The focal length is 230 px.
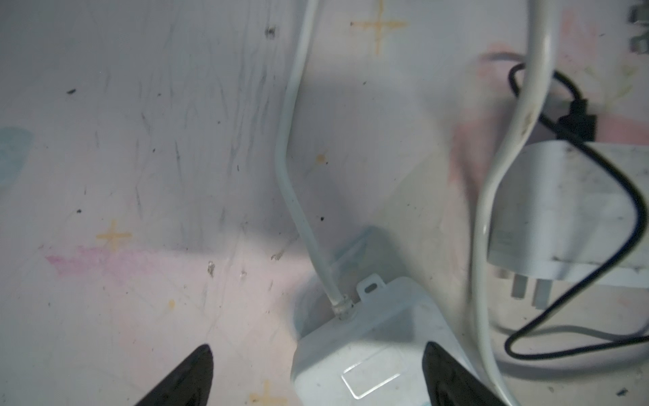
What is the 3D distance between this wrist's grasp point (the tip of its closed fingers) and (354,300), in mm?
49

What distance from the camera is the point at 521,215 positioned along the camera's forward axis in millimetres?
110

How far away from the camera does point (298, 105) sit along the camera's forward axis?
0.133 m

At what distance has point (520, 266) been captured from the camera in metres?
0.109

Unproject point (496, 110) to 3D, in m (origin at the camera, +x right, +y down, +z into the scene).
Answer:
(0.100, -0.057, 0.126)

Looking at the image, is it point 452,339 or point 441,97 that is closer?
point 452,339

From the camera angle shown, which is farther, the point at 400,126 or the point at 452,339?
the point at 400,126

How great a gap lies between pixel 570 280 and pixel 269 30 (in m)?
0.195

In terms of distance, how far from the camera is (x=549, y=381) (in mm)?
131

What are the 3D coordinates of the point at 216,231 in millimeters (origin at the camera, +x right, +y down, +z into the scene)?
(-61, 6, 140)

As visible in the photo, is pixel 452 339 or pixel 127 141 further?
pixel 127 141

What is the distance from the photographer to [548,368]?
0.429 ft

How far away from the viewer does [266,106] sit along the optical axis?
134 millimetres

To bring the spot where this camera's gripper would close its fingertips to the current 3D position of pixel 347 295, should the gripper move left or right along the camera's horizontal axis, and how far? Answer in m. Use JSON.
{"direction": "right", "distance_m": 0.020}

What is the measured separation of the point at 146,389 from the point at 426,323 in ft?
0.585

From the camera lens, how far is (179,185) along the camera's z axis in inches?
5.53

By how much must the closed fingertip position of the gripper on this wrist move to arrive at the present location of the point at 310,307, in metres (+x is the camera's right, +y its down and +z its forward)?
(-0.003, -0.002, 0.044)

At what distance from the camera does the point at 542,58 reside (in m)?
0.123

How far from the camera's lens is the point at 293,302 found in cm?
13.9

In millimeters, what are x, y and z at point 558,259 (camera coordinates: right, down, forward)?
(112, 16, 105)

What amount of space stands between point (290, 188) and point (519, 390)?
174 mm

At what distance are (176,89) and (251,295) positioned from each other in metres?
0.125

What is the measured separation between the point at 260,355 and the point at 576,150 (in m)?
0.190

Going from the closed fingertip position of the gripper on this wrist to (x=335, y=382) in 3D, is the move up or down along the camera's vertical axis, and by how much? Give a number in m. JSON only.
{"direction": "down", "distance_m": 0.020}

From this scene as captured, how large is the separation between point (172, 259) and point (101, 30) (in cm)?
13.7
